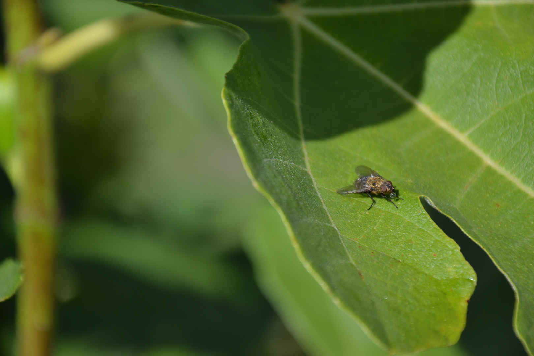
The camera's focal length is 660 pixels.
### Estimate depth: the fly.
A: 227 mm B: 92 mm C: 357 mm D: 144 mm
B

### Quick one: the plant stem at x=99, y=37 or the spot at x=412, y=240, which is farther out from the camera?
A: the plant stem at x=99, y=37 B: the spot at x=412, y=240
A

### What's the distance to the spot at x=245, y=10 from the camera position?
A: 201 mm B: 102 mm
B

### For the log: distance between the spot at x=245, y=10 and the fly at x=370, y=185?
A: 21 mm B: 13 mm C: 34 mm
C

### Is the gap between the camera and the spot at x=435, y=1 smaller than 48 mm?
A: Yes B: No
B

### From where this photo was taken, how far away is the spot at x=520, y=99?
A: 222 mm B: 101 mm
B

